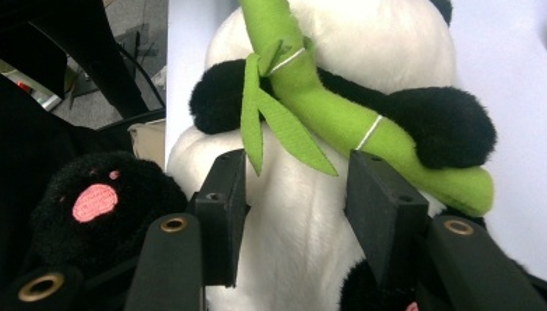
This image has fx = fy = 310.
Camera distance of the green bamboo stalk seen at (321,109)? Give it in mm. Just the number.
101
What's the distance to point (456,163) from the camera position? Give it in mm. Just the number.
101
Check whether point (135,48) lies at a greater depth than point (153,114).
yes
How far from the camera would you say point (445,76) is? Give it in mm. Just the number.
141
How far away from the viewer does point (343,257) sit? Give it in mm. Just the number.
109
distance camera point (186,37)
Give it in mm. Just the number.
310
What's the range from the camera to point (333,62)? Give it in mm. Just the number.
133
